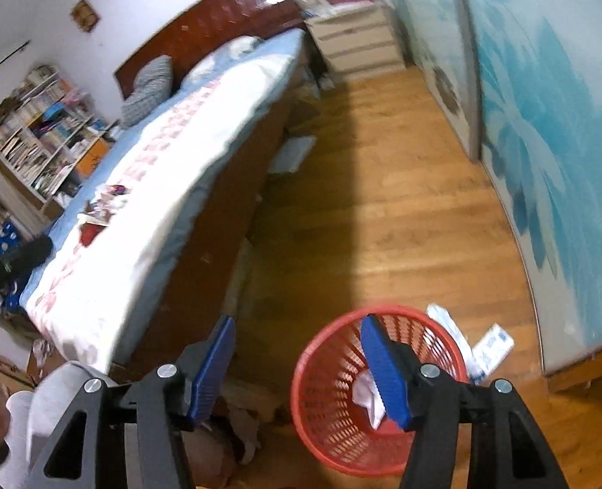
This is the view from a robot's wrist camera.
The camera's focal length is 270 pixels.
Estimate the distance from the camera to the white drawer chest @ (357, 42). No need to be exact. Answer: approximately 137 cm
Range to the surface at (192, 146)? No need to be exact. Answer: approximately 52 cm
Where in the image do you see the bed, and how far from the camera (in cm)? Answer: (157, 225), 38 cm
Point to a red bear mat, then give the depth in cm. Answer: not in this picture
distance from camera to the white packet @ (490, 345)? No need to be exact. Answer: approximately 49 cm
